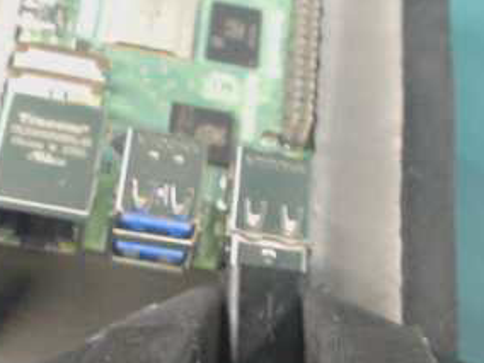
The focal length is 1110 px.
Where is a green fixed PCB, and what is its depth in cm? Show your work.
Pixel: (167, 36)
Endpoints: (11, 56), (311, 101)
Size in the image = sqrt((311 - 11)**2 + (101 - 56)**2) = 303 px
Physical size ~ 4.9 cm
Depth = focal length * physical size / size in the image = 1110 * 4.9 / 303 = 18.0 cm
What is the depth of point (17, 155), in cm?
16.4
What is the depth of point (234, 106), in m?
0.174
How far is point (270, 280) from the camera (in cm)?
16.6
